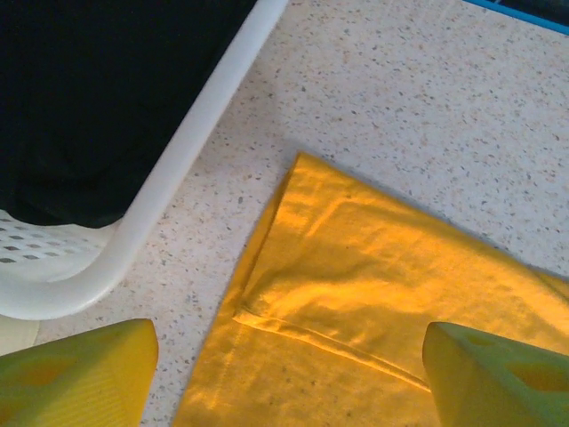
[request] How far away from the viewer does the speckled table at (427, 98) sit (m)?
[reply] The camera is 0.285m from the speckled table at (427, 98).
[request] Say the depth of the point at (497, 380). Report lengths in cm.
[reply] About 6.3cm from the camera.
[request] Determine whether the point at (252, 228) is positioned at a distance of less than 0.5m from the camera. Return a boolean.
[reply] true
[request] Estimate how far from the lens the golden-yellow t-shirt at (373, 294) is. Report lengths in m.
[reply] Somewhere near 0.238m.
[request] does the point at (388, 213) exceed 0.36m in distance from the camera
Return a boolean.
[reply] false
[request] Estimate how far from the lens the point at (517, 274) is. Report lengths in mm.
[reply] I'd estimate 241mm.
